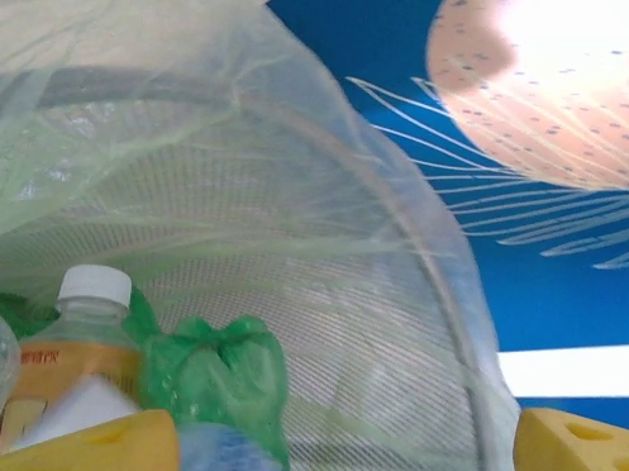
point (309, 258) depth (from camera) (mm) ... 213
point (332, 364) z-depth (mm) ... 241
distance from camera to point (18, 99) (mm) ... 98
